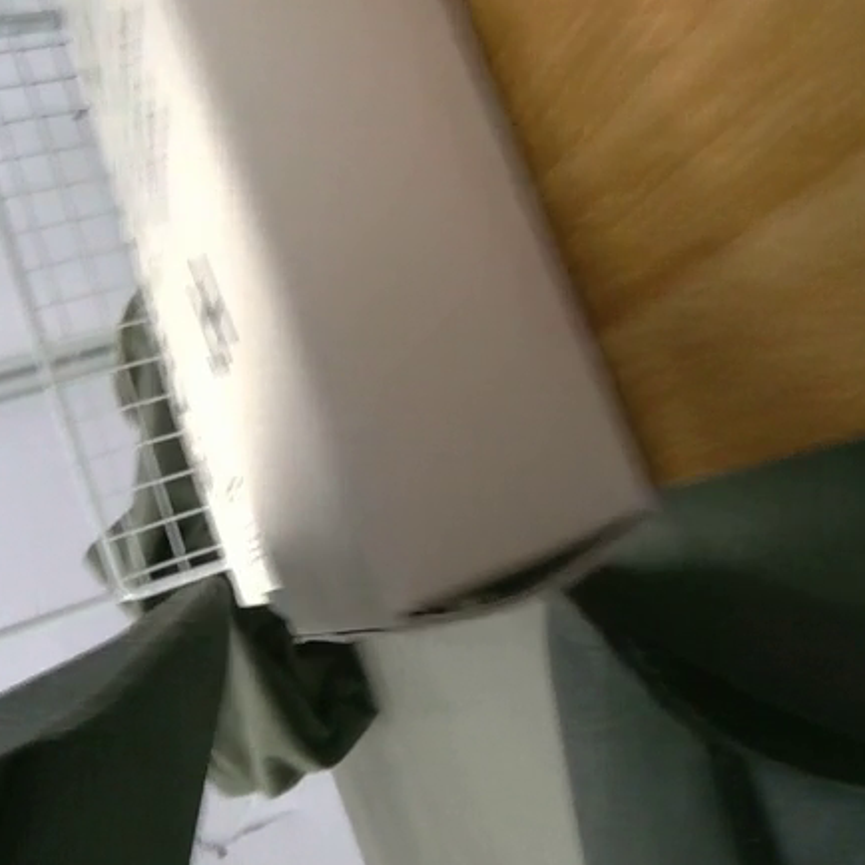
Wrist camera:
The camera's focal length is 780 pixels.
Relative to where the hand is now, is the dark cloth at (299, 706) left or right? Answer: left
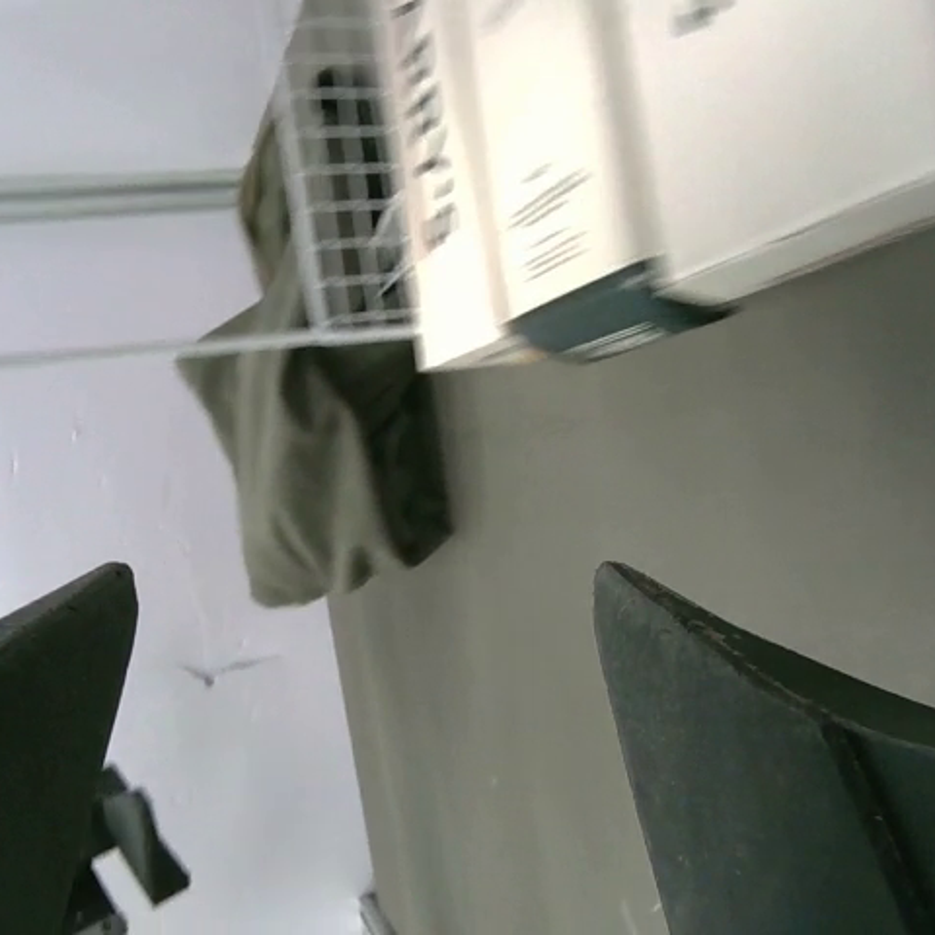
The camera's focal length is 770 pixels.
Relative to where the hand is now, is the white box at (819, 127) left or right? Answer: right
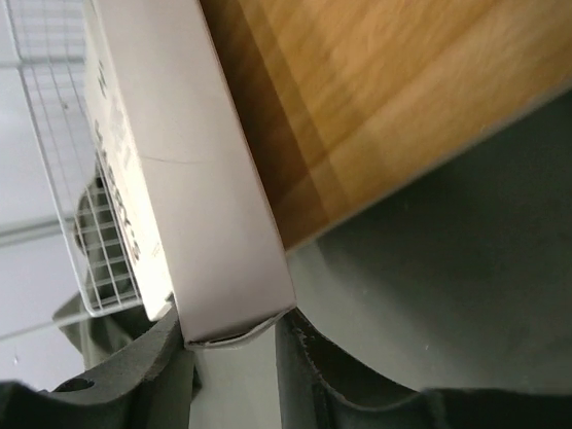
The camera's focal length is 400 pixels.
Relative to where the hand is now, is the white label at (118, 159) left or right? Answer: left
